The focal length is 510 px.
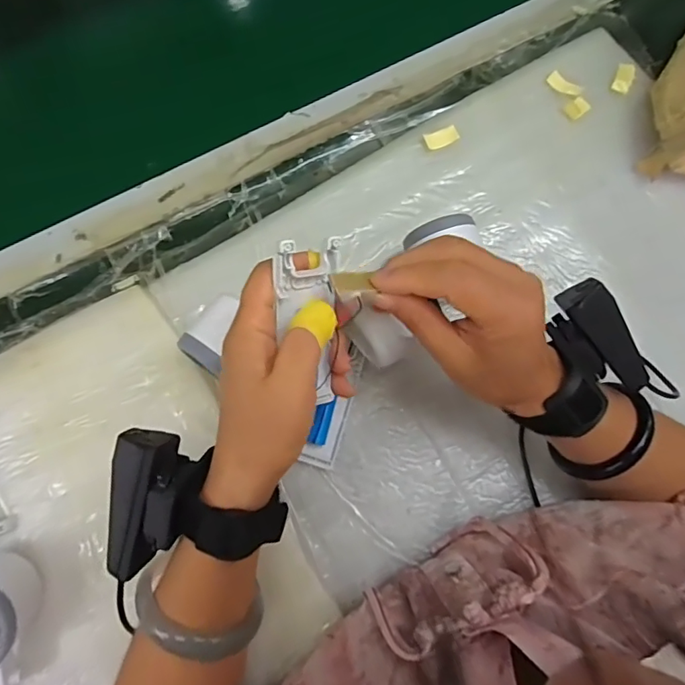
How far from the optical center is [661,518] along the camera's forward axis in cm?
29.0

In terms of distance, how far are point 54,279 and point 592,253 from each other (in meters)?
0.459

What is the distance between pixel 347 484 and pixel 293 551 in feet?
0.199

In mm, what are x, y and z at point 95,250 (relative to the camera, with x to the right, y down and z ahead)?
(-214, -82, 429)

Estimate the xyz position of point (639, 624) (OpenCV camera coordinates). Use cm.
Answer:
(14.0, 13.1, 26.2)

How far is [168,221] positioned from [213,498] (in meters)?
0.261

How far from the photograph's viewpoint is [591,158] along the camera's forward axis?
435mm

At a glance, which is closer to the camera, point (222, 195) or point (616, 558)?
point (616, 558)

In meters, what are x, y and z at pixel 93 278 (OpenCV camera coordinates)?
(-0.213, -0.057, 0.425)

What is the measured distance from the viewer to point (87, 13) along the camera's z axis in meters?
0.747

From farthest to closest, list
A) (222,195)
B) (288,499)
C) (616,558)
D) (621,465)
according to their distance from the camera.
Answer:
(222,195)
(288,499)
(621,465)
(616,558)

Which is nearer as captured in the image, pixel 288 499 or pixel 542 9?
pixel 288 499

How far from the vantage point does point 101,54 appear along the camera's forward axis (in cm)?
79.6

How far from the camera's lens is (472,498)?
40.7 centimetres

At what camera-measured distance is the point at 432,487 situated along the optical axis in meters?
0.411

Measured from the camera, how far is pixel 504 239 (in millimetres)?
433

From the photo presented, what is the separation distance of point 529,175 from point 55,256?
0.415m

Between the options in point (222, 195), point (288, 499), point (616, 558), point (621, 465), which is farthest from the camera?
point (222, 195)

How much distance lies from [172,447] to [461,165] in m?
0.330

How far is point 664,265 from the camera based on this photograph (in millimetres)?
453

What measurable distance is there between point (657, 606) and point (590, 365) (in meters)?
0.124

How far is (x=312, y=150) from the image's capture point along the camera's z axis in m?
0.443

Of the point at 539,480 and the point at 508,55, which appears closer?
the point at 539,480
